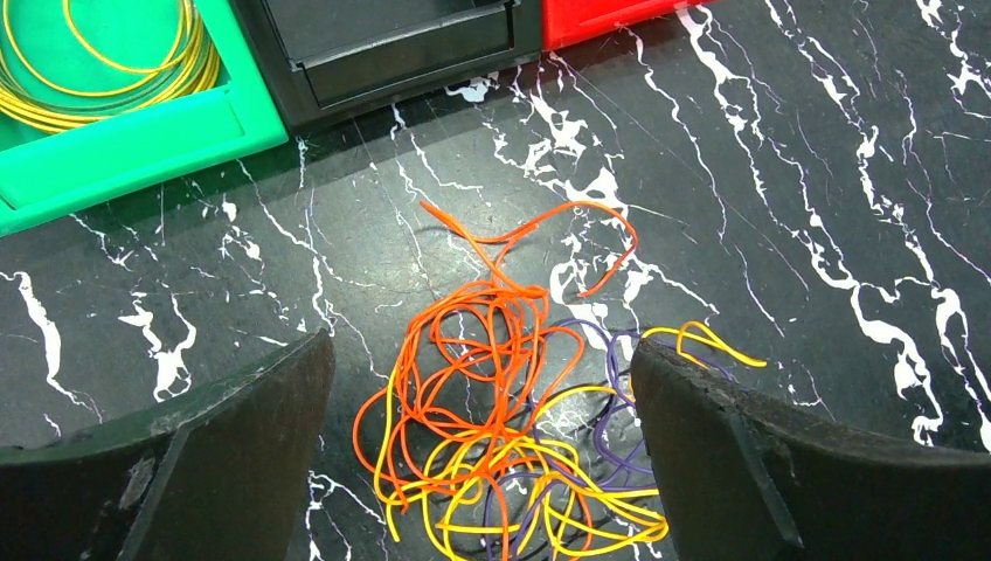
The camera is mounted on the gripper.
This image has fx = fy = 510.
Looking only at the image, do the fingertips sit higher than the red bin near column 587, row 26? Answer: No
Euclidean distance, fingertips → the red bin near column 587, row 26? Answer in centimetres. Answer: About 16.8 cm
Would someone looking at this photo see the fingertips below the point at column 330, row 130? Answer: Yes
